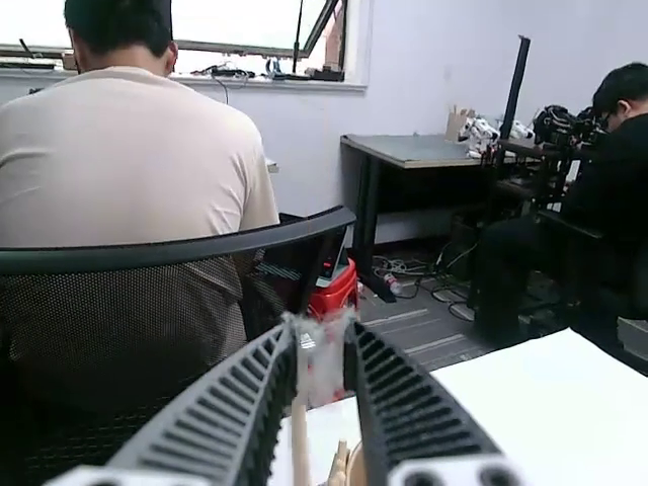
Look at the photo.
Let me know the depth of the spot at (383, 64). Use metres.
2.3 m
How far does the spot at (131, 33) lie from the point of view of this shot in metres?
0.7 m
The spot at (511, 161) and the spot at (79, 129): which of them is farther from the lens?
the spot at (511, 161)
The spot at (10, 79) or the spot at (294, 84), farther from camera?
the spot at (294, 84)
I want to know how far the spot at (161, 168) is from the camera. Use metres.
0.6 m
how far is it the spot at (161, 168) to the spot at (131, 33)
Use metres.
0.2 m
